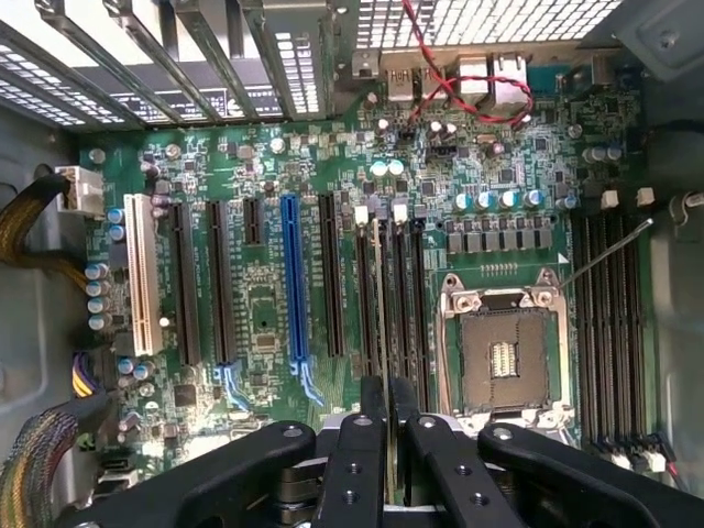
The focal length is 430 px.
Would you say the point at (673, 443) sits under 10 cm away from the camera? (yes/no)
no
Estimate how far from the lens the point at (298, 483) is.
Somewhere near 9.7 cm.
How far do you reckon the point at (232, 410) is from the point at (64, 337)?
9.8 cm
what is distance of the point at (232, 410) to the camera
24.8 cm or so.
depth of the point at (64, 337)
Approximately 22.9 cm.
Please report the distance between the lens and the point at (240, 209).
Approximately 24.6 cm.
